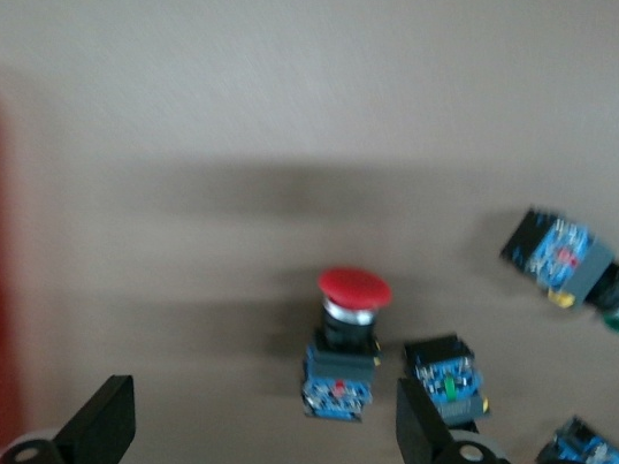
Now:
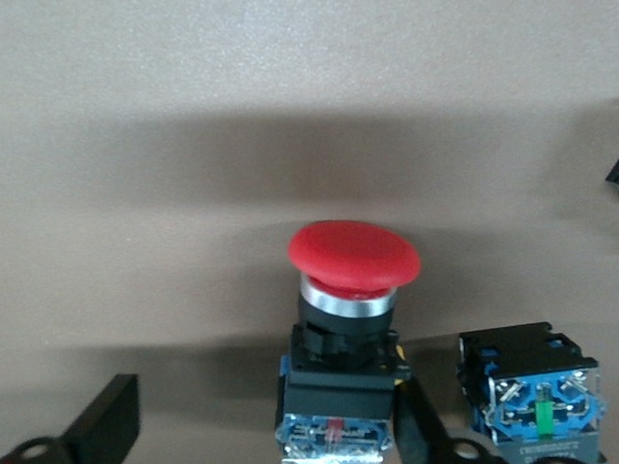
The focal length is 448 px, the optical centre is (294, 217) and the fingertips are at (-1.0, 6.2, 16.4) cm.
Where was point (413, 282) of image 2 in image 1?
[387, 309]
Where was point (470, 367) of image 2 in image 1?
[410, 362]
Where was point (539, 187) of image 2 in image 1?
[460, 255]
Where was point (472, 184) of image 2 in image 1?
[422, 250]
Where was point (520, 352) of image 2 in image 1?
[437, 351]
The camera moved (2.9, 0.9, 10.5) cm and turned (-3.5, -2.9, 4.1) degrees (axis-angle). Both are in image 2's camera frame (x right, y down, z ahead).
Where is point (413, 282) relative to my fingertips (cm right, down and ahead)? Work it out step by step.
In image 1: (387, 309)
Lens distortion: small
Corrected for the turn = (387, 309) rotated by (3.5, 2.9, -4.1) degrees = (415, 274)
Shift in y = 274 − 282 = -8 px, too small to triangulate
Estimated depth ≈ 15.5 cm
Right of the camera = (x − centre x) × depth / focal length = (413 − 294) × 15.5 / 448 = 4.1 cm
Down from the camera = (y − centre y) × depth / focal length = (282 − 217) × 15.5 / 448 = 2.2 cm
Offset = (right, down, depth) − fingertips = (4.1, 2.2, 15.5) − (-1.0, 6.2, 16.4) = (5.1, -4.0, -0.9) cm
Would closing now pinch that exact spot? no
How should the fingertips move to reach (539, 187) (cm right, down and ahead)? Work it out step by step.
In image 1: (460, 255)
Lens distortion: small
Corrected for the turn = (460, 255) rotated by (3.5, 2.9, -4.1) degrees = (487, 215)
Shift in x = 487 − 539 = -52 px
Pixels from centre = 487 − 294 = 193 px
Depth = (focal length × move right − pixels from centre × move ahead) / shift = (448 × 2.9 − 193 × 10.5) / (-52) = (1299.2 − 2026.5) / (-52) = -727.3 / (-52) = 14.0 cm
Right of the camera = (x − centre x) × depth / focal length = (539 − 294) × 14.0 / 448 = 7.7 cm
Down from the camera = (y − centre y) × depth / focal length = (187 − 217) × 14.0 / 448 = -0.9 cm
Offset = (right, down, depth) − fingertips = (7.7, -0.9, 14.0) − (-1.0, 6.2, 16.4) = (8.7, -7.1, -2.4) cm
Would closing now pinch that exact spot? no
